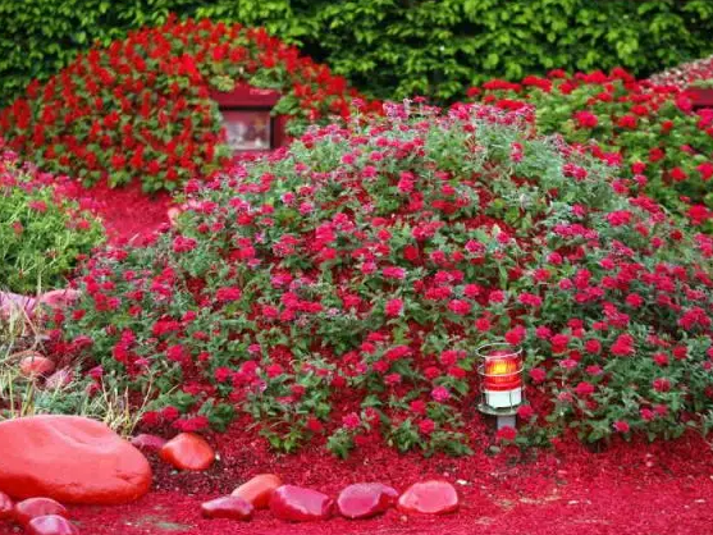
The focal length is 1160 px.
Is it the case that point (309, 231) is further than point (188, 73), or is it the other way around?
point (188, 73)

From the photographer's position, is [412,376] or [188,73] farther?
[188,73]

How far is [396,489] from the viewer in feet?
13.7

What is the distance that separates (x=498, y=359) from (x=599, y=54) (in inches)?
254

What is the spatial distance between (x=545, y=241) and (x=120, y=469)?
81.5 inches

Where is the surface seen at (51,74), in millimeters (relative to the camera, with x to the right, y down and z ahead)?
(-2687, -1699, 10172)

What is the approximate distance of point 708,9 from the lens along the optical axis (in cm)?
1025

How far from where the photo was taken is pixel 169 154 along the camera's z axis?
8.42 m

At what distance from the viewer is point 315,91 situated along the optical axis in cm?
911

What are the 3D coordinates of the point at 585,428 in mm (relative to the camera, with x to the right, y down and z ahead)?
(887, 622, 4485)

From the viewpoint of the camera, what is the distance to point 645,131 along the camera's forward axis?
728 cm

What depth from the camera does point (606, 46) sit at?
34.0ft

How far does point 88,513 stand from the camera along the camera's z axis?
3.96m

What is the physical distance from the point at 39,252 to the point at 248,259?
191 centimetres

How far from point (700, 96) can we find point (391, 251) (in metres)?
4.47

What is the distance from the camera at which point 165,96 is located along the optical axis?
8.84 meters

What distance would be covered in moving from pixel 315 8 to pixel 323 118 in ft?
5.44

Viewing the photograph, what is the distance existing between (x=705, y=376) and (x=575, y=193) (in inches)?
43.5

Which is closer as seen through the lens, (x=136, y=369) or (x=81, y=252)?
(x=136, y=369)

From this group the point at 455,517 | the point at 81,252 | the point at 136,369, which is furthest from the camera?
the point at 81,252

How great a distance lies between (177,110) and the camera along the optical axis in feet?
28.2

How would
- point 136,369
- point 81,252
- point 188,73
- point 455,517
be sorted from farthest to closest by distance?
point 188,73 → point 81,252 → point 136,369 → point 455,517

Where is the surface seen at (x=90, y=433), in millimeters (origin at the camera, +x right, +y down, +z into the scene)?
(-965, 601, 4192)
